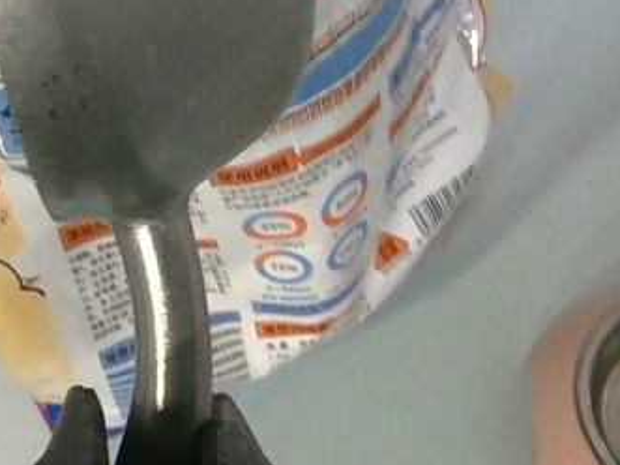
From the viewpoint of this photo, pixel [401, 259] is 41.7 cm away.
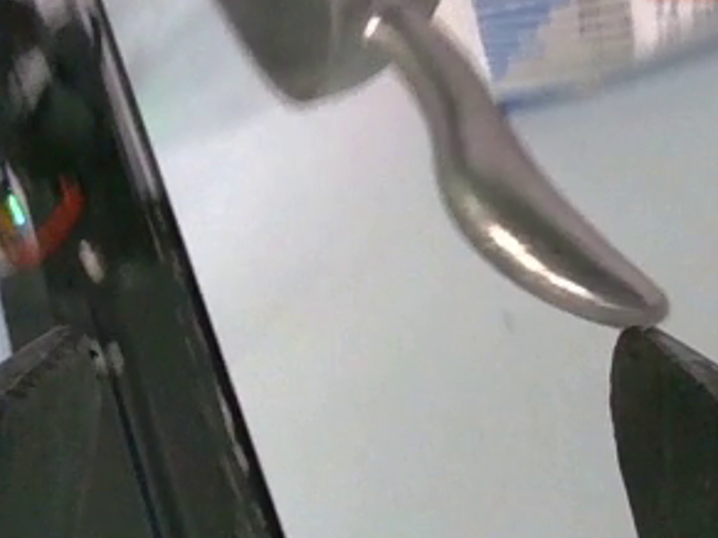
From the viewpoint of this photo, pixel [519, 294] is 54.1 cm away.
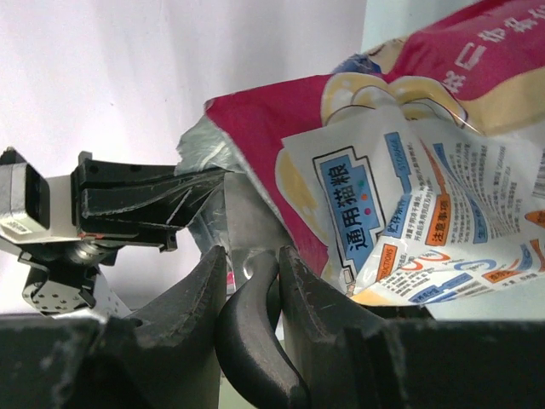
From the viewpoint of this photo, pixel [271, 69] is 67.9 cm away.
